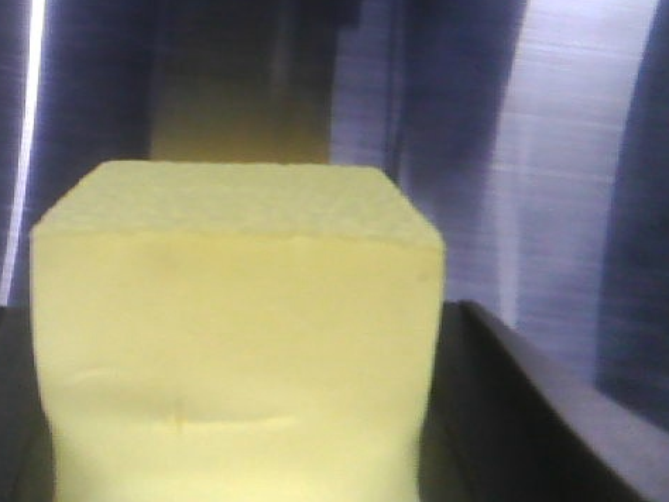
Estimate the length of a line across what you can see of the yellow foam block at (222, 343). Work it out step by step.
True size ≈ 4.8 cm
Edge pixels: (34, 343), (434, 343)
Size in the image = 434 − 34 = 400 px
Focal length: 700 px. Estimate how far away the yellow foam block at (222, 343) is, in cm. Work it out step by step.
Distance = focal length × true size / size in the image = 700 × 4.8 / 400 = 8.4 cm
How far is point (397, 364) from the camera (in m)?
0.08
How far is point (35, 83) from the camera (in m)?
0.19
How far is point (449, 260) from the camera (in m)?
0.20
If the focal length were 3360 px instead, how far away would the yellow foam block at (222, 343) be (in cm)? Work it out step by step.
Distance = focal length × true size / size in the image = 3360 × 4.8 / 400 = 40.3 cm
